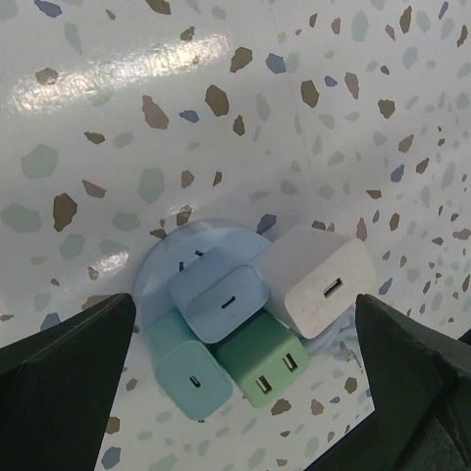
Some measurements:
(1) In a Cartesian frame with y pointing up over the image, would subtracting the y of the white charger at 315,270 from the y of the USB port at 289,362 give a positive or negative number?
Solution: Negative
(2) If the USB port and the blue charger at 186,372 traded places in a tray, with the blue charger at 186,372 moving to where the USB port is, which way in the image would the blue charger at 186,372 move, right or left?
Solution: Right
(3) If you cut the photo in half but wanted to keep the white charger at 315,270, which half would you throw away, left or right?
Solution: Left
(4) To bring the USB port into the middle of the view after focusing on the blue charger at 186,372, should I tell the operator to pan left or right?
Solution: Right
